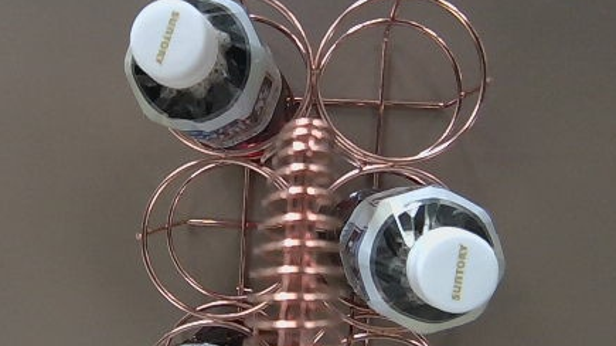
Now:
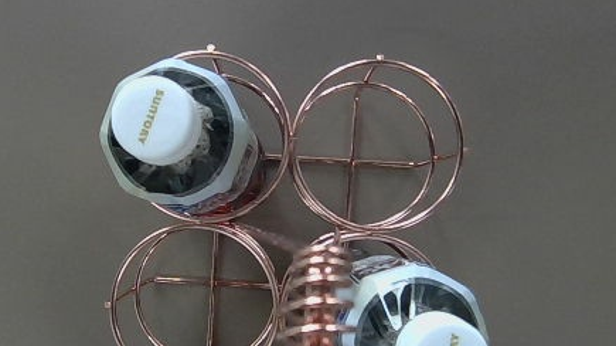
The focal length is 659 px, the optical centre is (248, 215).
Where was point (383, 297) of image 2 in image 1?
[397, 217]
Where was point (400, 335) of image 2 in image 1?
[411, 250]
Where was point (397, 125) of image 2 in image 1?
[426, 65]
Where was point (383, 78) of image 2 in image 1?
[408, 13]
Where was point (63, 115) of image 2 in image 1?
[98, 63]
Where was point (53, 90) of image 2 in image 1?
[88, 38]
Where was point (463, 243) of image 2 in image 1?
[493, 183]
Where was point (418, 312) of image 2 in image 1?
[431, 229]
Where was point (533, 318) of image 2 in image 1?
[563, 257]
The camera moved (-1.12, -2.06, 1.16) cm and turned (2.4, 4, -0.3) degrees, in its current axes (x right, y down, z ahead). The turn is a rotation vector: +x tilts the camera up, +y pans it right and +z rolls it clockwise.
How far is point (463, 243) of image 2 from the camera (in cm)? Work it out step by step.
Same point in image 1: (493, 183)
Lens distortion: small
Corrected for the turn = (493, 183) rotated by (-2.4, -4, 0.3) degrees = (442, 212)
Disparity in y = 212 - 243 = -31 px
Pixels from centre = 212 - 215 = -3 px
Depth = (focal length · move down - pixels from centre · move ahead) / disparity = (659 · (-2.06) - (-3) · 1.16) / (-31) = (-1357.54 - (-3.48)) / (-31) = -1354.06 / (-31) = 43.7 cm
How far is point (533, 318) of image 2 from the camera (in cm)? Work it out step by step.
Same point in image 1: (563, 257)
Lens distortion: small
Corrected for the turn = (563, 257) rotated by (-2.4, -4, 0.3) degrees = (509, 285)
Disparity in y = 285 - 318 = -33 px
Pixels from centre = 285 - 215 = 70 px
Depth = (focal length · move down - pixels from centre · move ahead) / disparity = (659 · (-2.06) - 70 · 1.16) / (-33) = (-1357.54 - 81.2) / (-33) = -1438.74 / (-33) = 43.6 cm
